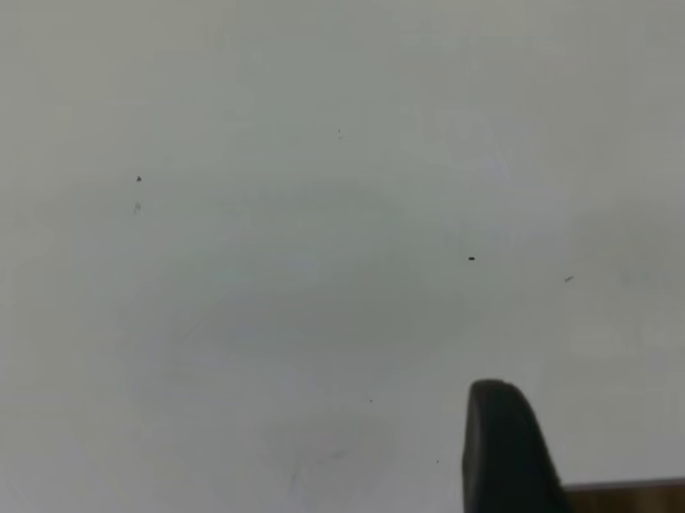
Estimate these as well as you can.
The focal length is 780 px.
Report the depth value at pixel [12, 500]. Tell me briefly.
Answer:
About 40.5 cm.
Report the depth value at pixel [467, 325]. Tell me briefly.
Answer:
About 45.4 cm.
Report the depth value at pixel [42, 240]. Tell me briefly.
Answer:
About 47.2 cm.
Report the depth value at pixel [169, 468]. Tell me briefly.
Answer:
About 41.4 cm.
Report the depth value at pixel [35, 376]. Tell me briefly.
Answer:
About 43.4 cm.
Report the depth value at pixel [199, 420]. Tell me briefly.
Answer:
About 42.5 cm.
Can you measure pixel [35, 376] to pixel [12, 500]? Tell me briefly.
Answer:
The distance is about 6.6 cm.
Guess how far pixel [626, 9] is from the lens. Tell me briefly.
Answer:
The depth is 56.3 cm.
